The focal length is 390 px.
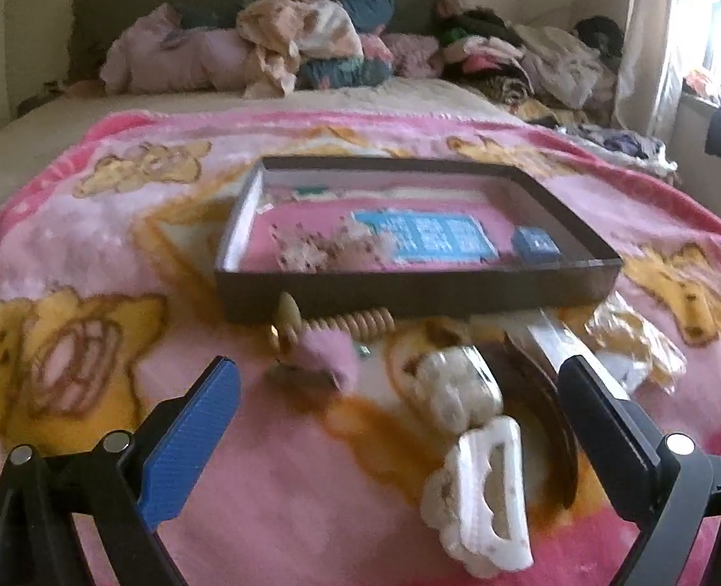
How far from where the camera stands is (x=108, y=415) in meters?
0.17

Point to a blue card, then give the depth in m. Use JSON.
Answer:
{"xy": [429, 234], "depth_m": 0.347}

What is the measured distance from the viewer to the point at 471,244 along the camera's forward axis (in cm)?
33.9

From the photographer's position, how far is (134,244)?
308mm

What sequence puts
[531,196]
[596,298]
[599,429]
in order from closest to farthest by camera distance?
[599,429] → [596,298] → [531,196]

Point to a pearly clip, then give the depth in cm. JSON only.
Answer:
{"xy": [455, 387], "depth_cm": 18.1}

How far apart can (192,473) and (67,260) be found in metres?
0.31

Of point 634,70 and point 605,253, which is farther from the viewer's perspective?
point 634,70

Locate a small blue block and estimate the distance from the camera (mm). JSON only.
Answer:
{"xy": [534, 242], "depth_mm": 301}

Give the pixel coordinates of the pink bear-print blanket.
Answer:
(48,244)

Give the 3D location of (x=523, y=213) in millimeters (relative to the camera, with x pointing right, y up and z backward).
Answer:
(182, 88, -406)

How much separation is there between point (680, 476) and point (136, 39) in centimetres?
186.1

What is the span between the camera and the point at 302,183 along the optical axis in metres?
0.42

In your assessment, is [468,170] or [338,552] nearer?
[338,552]

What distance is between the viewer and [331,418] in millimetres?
194

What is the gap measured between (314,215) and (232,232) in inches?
4.56

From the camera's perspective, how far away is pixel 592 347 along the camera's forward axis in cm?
23.5

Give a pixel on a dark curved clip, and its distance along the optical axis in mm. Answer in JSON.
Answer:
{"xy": [544, 409], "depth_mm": 185}

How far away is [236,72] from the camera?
1058mm

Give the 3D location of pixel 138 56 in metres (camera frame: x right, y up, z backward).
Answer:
(-0.882, 0.864, -1.116)

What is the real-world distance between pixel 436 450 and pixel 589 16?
255.8 centimetres

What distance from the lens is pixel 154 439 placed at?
7.3cm

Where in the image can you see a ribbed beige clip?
(356, 323)
